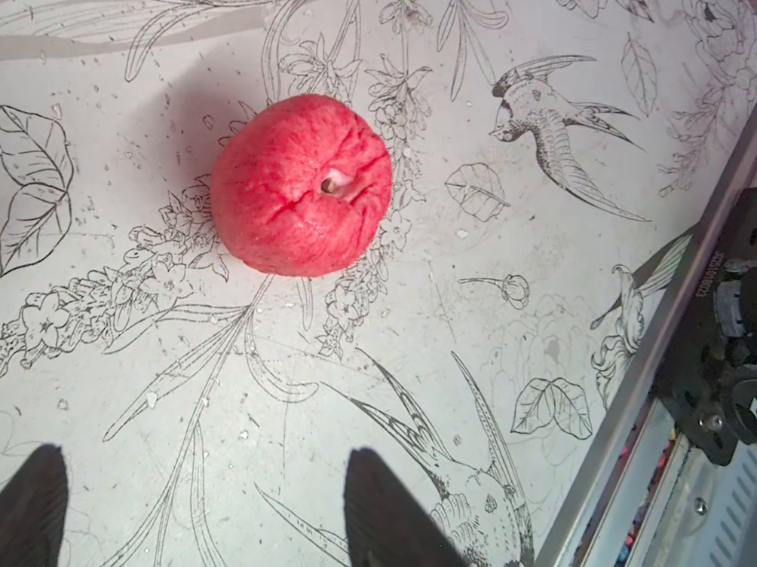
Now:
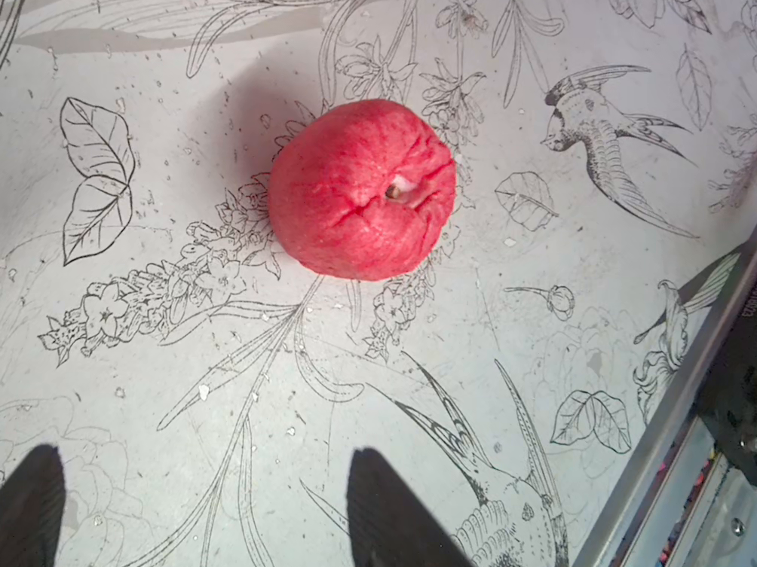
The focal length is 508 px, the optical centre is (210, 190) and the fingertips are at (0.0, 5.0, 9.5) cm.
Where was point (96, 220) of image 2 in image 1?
[34, 228]
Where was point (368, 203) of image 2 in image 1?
[301, 198]
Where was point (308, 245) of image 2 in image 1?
[245, 243]
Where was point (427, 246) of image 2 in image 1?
[365, 239]
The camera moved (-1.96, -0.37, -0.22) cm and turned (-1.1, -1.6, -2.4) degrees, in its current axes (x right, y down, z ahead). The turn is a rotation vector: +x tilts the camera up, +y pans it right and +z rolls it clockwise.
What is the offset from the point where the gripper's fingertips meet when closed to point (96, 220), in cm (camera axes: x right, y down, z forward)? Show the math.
Match in image 1: (34, 228)
Lens distortion: small
Without the rotation = (34, 228) rotated by (1.1, 1.6, 2.4) degrees = (49, 211)
Disparity in x = 49 - 96 = -47 px
Pixels from centre = 49 - 210 = -161 px
Depth = (focal length * move right - pixels from centre * move ahead) / disparity = (508 * (-1.96) - (-161) * (-0.22)) / (-47) = (-995.68 - 35.42) / (-47) = -1031.1 / (-47) = 21.9 cm
Right of the camera = (x - centre x) * depth / focal length = (96 - 210) * 21.9 / 508 = -4.9 cm
Down from the camera = (y - centre y) * depth / focal length = (220 - 190) * 21.9 / 508 = 1.3 cm
Offset = (right, down, depth) - fingertips = (-4.9, 1.3, 21.9) - (0.0, 5.0, 9.5) = (-4.9, -3.7, 12.4) cm
Is that point where the fingertips would close? no
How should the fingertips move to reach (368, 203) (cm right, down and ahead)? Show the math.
Match in image 1: (301, 198)
Lens distortion: small
Without the rotation = (301, 198) rotated by (1.1, 1.6, 2.4) degrees = (315, 192)
Disparity in x = 315 - 368 = -53 px
Pixels from centre = 315 - 210 = 105 px
Depth = (focal length * move right - pixels from centre * move ahead) / disparity = (508 * (-1.96) - 105 * (-0.22)) / (-53) = (-995.68 - (-23.1)) / (-53) = -972.58 / (-53) = 18.4 cm
Right of the camera = (x - centre x) * depth / focal length = (368 - 210) * 18.4 / 508 = 5.7 cm
Down from the camera = (y - centre y) * depth / focal length = (203 - 190) * 18.4 / 508 = 0.5 cm
Offset = (right, down, depth) - fingertips = (5.7, 0.5, 18.4) - (0.0, 5.0, 9.5) = (5.7, -4.5, 8.9) cm
Is that point where the fingertips would close? no
